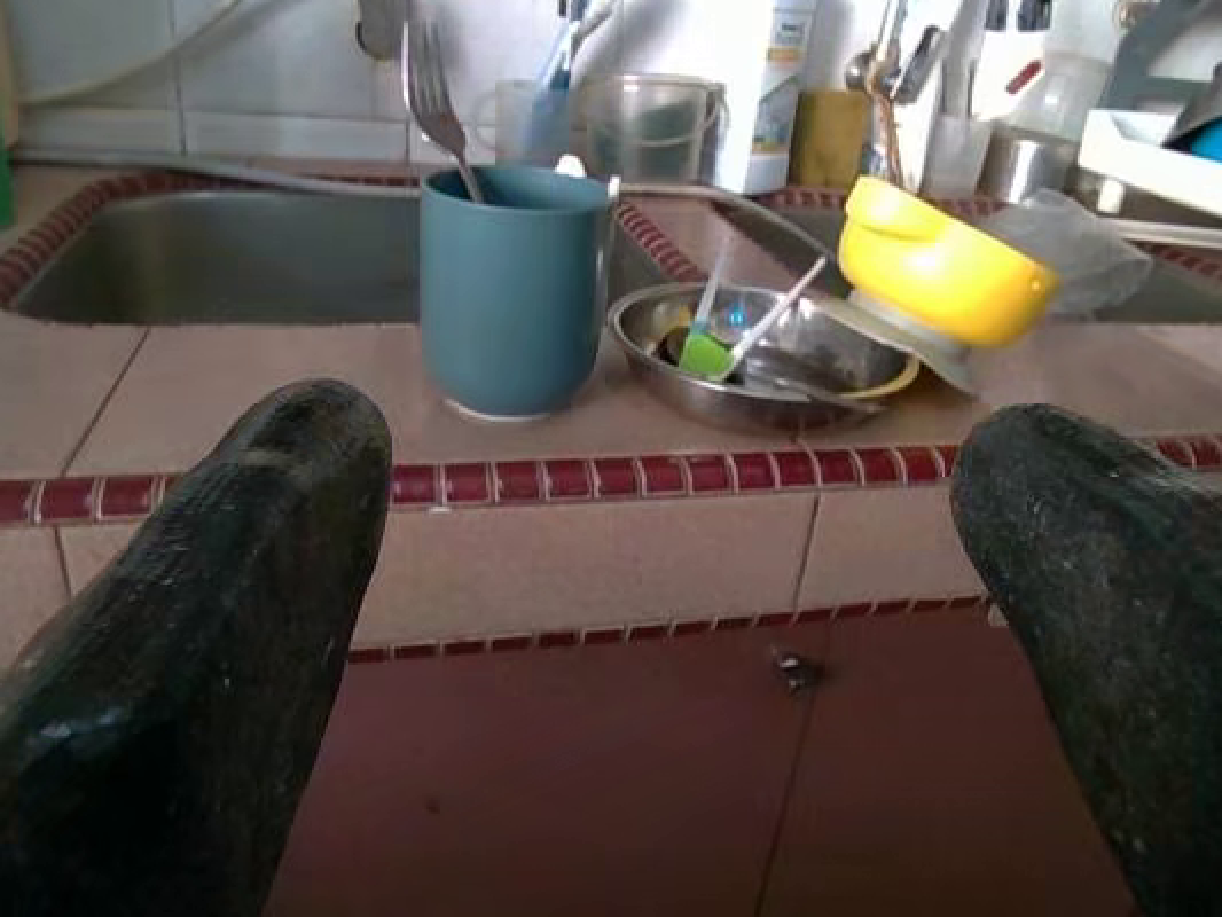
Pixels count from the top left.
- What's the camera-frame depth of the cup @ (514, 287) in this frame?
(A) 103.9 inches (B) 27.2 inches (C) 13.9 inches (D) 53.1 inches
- C
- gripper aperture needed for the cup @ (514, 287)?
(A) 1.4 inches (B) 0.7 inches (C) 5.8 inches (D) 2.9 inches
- D
